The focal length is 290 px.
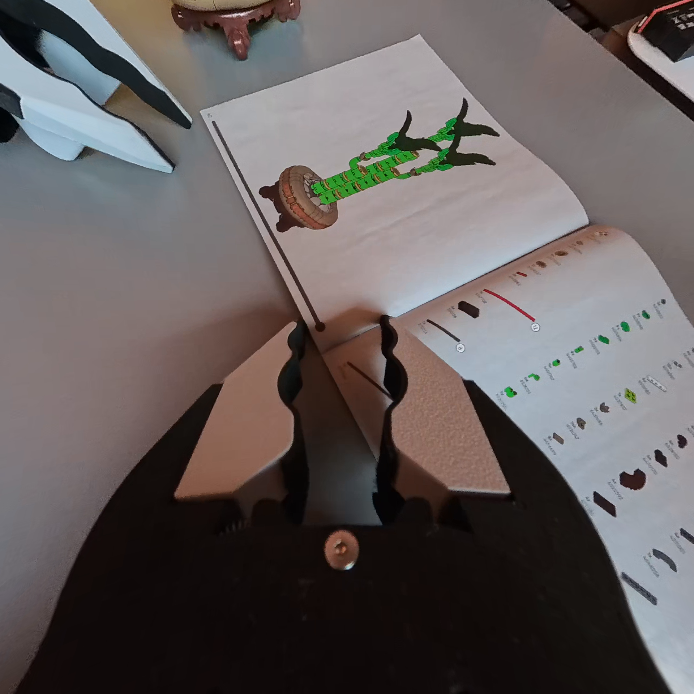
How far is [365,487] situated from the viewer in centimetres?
13.3

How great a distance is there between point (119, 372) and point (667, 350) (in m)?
0.281

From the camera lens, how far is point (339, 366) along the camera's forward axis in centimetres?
14.9

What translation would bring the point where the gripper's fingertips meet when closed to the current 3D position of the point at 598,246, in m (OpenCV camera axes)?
(0.139, -0.042, 0.006)

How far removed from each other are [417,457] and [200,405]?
6.2 cm

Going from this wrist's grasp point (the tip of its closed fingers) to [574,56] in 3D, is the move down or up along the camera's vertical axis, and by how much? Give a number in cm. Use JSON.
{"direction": "up", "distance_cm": 20.4}

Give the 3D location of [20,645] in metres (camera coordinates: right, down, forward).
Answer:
(-0.131, 0.119, 0.116)

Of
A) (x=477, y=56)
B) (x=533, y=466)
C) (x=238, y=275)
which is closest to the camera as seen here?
(x=533, y=466)

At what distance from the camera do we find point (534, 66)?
21.4cm

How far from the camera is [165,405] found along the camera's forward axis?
145 mm

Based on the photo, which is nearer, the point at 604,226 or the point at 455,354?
the point at 455,354

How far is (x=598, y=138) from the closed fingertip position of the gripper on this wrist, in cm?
21.4

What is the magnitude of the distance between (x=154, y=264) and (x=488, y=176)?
210 millimetres

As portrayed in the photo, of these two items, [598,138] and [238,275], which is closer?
[238,275]

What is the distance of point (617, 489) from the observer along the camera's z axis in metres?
0.131

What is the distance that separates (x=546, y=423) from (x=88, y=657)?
6.39 inches

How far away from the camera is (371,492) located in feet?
0.433

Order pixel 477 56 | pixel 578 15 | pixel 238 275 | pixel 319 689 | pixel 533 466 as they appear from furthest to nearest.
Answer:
pixel 578 15
pixel 477 56
pixel 238 275
pixel 533 466
pixel 319 689

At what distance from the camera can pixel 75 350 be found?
153 millimetres

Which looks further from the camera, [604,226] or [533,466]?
[604,226]

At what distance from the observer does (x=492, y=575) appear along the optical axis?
1.85 inches

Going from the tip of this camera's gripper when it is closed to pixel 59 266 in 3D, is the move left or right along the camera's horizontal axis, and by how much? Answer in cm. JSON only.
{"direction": "left", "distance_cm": 16.5}

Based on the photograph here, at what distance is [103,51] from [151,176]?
0.060 meters

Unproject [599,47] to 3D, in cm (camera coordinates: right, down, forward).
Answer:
(19.0, -22.6, 22.0)

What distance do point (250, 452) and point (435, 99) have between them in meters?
0.256

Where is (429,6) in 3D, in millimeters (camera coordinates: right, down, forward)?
(67, -276, 236)

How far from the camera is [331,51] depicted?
0.221 m
